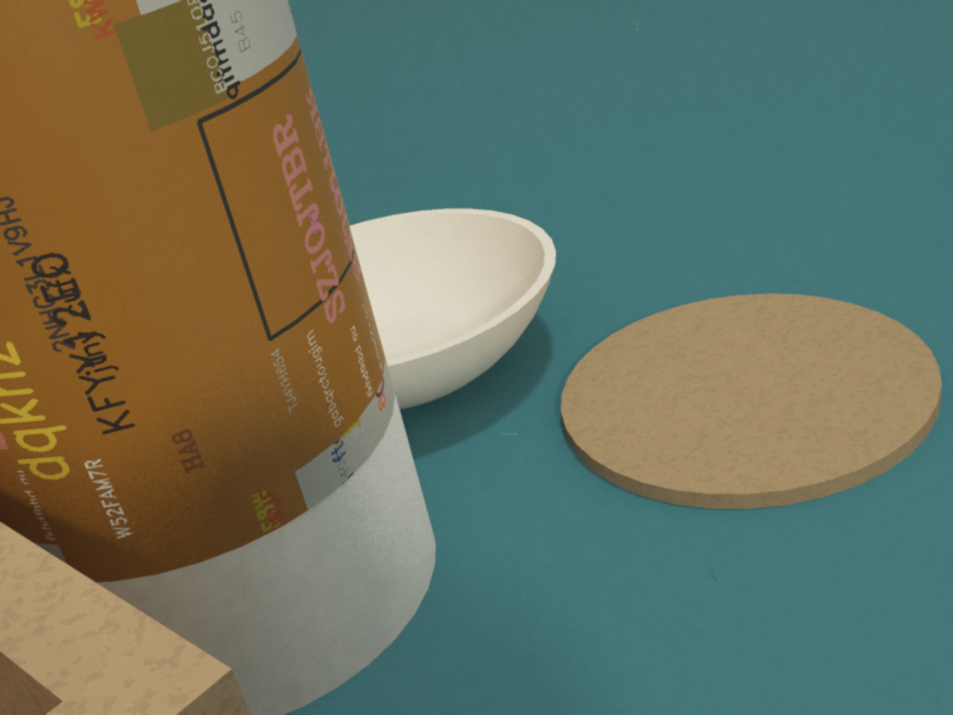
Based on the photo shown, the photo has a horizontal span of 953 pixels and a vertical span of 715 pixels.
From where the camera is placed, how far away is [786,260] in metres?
0.341

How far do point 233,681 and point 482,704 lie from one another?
3.85 inches

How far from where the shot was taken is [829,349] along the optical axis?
28.6 centimetres

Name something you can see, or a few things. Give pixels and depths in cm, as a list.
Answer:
- coaster (752,400): 27.4 cm

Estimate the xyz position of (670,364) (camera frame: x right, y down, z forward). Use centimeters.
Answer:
(5.0, 0.2, 29.5)

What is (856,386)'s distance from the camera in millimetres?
270

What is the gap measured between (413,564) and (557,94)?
33.8cm

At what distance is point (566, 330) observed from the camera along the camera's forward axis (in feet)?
1.086

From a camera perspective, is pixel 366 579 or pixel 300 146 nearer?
pixel 300 146

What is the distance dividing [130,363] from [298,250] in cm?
3.4

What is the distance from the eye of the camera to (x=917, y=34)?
500 mm

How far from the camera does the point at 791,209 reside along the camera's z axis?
37.1cm

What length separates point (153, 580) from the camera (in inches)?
7.88

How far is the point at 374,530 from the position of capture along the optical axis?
8.76 inches

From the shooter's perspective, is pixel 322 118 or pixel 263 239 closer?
pixel 263 239

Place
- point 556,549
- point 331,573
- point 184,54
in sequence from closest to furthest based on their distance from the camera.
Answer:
point 184,54
point 331,573
point 556,549

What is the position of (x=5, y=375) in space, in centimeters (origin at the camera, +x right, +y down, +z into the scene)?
(-7.4, 0.3, 18.0)

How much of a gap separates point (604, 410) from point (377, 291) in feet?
0.333
